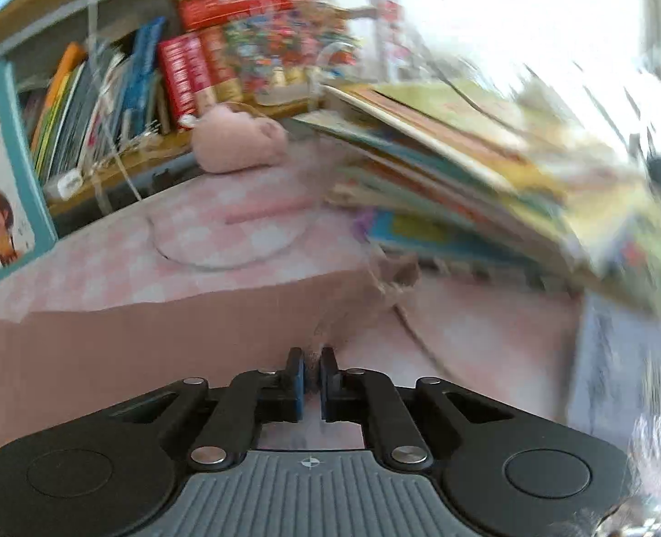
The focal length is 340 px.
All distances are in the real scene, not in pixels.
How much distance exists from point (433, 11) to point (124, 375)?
1.903 ft

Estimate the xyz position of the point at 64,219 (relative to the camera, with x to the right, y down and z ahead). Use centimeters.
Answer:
(-34.3, -6.6, 34.0)

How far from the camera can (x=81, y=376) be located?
0.151 meters

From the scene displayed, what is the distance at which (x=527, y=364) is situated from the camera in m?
0.150

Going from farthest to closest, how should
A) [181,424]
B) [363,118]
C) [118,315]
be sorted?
1. [363,118]
2. [118,315]
3. [181,424]

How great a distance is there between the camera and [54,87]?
289 mm

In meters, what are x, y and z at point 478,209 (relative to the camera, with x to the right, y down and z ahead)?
(0.082, -0.033, 0.174)

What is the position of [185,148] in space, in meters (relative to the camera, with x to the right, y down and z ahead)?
(-0.177, -0.150, 0.377)

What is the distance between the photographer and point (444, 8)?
0.402 meters

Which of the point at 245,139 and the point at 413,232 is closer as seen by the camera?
the point at 413,232

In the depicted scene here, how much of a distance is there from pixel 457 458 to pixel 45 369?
9.04 inches

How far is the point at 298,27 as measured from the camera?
1.244 ft

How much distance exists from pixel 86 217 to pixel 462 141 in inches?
16.94

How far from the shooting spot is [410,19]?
38.3cm

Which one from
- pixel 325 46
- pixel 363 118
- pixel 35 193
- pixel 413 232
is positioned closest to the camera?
pixel 413 232

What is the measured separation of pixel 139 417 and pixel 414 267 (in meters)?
0.175

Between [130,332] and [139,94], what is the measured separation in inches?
14.70

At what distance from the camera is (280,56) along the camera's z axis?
0.395m

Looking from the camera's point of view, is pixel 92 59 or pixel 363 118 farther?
pixel 92 59

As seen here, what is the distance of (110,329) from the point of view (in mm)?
176

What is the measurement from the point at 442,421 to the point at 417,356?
98 millimetres

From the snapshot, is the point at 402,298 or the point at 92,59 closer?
the point at 402,298

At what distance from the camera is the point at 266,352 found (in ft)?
0.524
